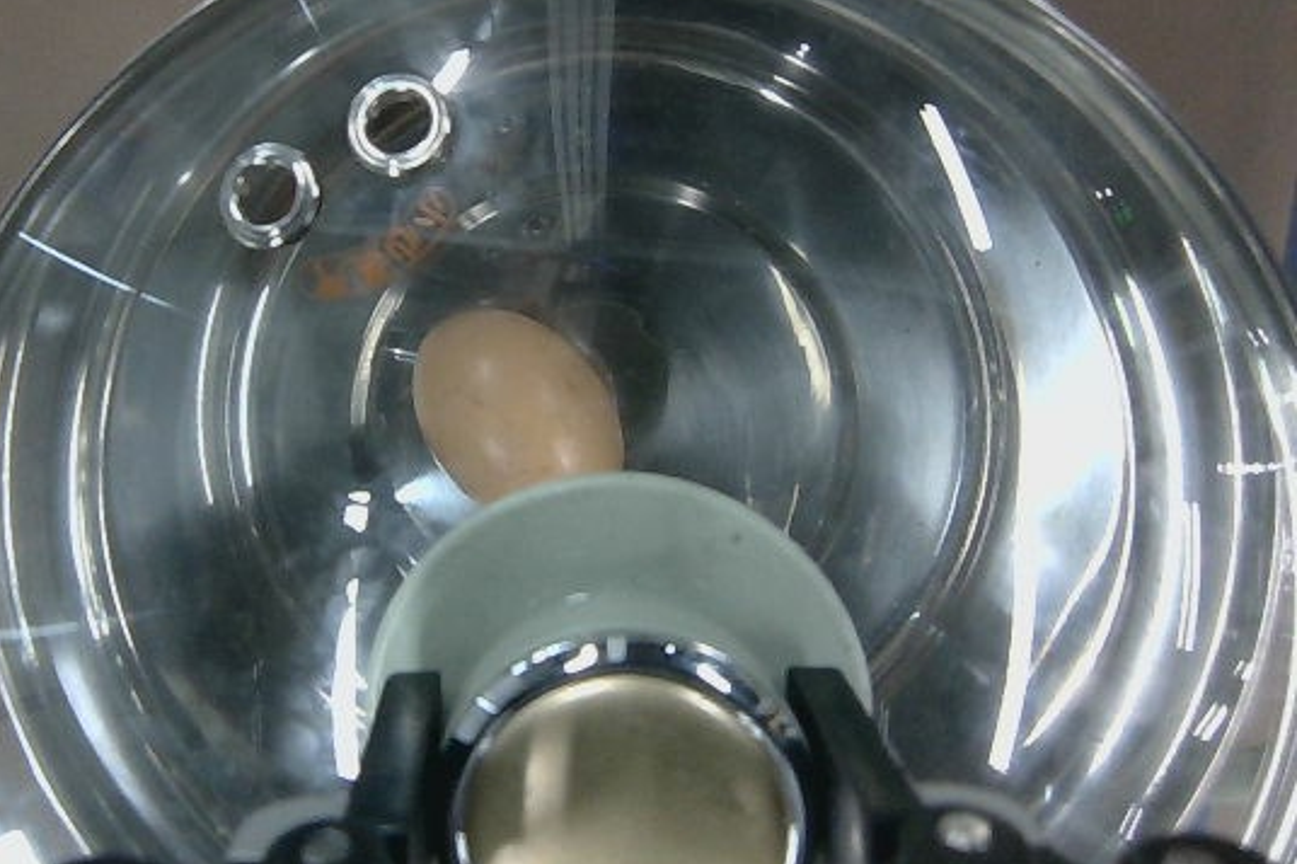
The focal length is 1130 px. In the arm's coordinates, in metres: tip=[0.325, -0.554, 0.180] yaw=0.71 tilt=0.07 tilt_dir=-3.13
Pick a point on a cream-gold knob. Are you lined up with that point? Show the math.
Cream-gold knob: pixel (620, 811)
Spot straight below the gripper: (610, 732)
Offset right in the image ~ 0.001 m
Offset up in the image ~ 0.006 m (measured parallel to the ground, though from here the point appears below the landing spot)
Image right, in the arm's axes = (cos(yaw), sin(yaw)) = (cos(0.71), sin(0.71)) = (0.758, 0.652)
Image up, in the arm's axes = (-sin(yaw), cos(yaw)) = (-0.652, 0.758)
Move = offset right * image right + offset up * image up = 0.001 * (0.758, 0.652) + 0.006 * (-0.652, 0.758) = (-0.003, 0.005) m
Target = tip + move = (0.325, -0.554) + (-0.003, 0.005) = (0.322, -0.549) m
Distance to move = sqrt((-0.003)**2 + 0.005**2) = 0.006 m
Lined up (within 0.02 m)? 0.006 < 0.02, so yes
